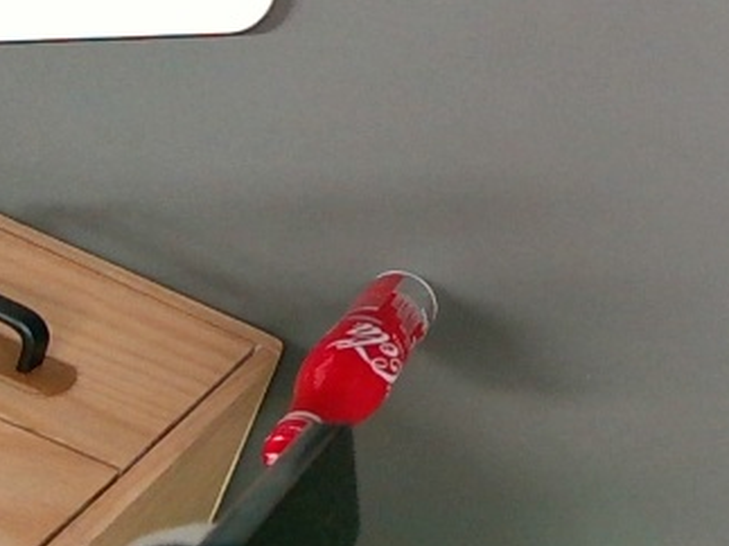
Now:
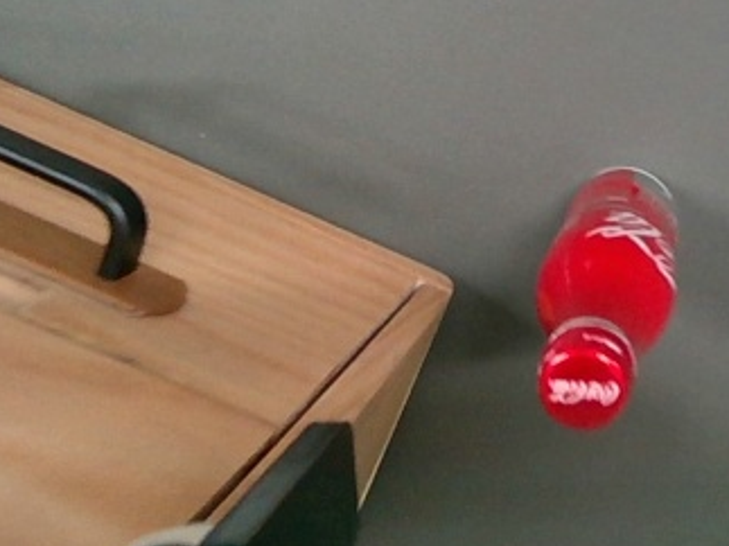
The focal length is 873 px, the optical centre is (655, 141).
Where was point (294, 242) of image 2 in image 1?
[164, 323]
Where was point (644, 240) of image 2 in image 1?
[366, 348]
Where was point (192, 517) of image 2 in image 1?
[54, 530]
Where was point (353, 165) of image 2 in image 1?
[212, 263]
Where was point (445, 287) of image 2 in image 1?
[275, 349]
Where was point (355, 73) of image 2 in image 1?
[210, 202]
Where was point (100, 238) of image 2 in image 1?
[18, 344]
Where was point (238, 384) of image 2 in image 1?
[99, 441]
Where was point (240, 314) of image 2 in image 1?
[110, 389]
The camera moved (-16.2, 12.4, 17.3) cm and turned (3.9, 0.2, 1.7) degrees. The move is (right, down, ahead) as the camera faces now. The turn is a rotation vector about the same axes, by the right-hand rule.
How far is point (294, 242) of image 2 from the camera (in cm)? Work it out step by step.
In image 1: (164, 323)
Lens distortion: small
Corrected for the turn = (164, 323) rotated by (-3.9, -0.2, -1.7) degrees = (158, 401)
Parallax in y = 401 − 242 = 159 px
Pixels from centre = 401 − 141 = 260 px
Depth = (focal length × move down − pixels from centre × move ahead) / parallax = (873 × 12.4 − 260 × 17.3) / 159 = (10825.2 − 4498) / 159 = 6327.2 / 159 = 39.8 cm
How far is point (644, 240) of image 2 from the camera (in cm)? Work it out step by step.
In image 1: (366, 348)
Lens distortion: small
Corrected for the turn = (366, 348) rotated by (-3.9, -0.2, -1.7) degrees = (364, 421)
Parallax in x = 364 − 644 = -280 px
Pixels from centre = 364 − 655 = -291 px
Depth = (focal length × move right − pixels from centre × move ahead) / parallax = (873 × (-16.2) − (-291) × 17.3) / (-280) = (-14142.6 − (-5034.3)) / (-280) = -9108.3 / (-280) = 32.5 cm
